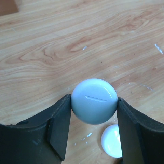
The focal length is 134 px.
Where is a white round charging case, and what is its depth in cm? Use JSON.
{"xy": [94, 97], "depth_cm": 12.9}
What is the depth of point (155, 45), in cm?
27.8
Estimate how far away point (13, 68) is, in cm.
21.5
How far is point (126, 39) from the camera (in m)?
0.267
